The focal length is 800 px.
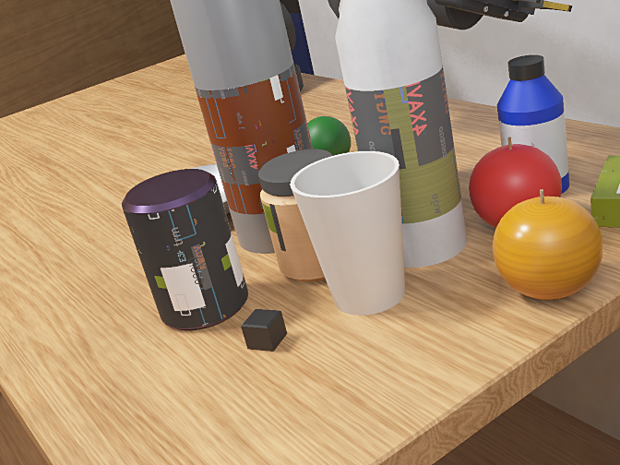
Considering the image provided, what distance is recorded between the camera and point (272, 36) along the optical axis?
2.145ft

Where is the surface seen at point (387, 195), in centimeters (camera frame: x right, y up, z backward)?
(5.3, 2.6, -55.6)

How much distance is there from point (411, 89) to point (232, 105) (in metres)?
0.161

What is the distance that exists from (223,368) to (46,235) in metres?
0.389

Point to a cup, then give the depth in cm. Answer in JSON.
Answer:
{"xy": [355, 228], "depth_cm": 55.7}

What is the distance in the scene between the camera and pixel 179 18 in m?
0.651

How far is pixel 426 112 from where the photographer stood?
0.592m

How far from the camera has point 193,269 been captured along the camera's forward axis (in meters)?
0.604

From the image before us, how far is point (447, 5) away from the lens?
0.720 m

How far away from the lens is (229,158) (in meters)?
0.691

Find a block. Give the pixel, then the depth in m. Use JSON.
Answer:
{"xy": [264, 329], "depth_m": 0.572}

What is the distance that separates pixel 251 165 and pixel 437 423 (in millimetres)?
297

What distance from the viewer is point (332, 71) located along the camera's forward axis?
1725 mm

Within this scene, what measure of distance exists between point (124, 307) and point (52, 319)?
66 millimetres

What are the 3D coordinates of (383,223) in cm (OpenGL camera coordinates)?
(5.2, 0.6, -56.3)

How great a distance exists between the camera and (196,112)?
1.197 metres

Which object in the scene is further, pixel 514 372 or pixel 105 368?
pixel 105 368

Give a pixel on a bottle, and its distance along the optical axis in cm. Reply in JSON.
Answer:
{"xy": [534, 112], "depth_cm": 66.9}

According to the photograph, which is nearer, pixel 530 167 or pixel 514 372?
pixel 514 372

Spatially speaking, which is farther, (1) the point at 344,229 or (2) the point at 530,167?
(2) the point at 530,167
